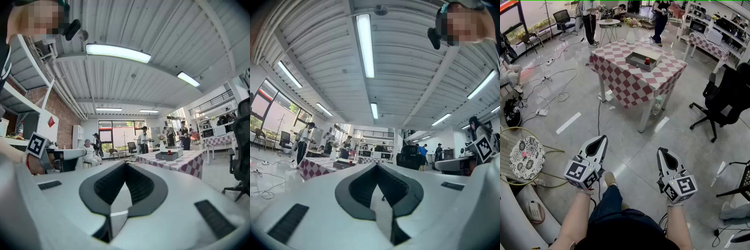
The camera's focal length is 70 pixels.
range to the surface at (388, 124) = 4.5m
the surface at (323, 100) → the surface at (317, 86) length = 0.7m
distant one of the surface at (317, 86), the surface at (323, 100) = The surface at (323, 100)
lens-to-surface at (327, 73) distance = 1.8m
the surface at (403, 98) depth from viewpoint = 2.6m
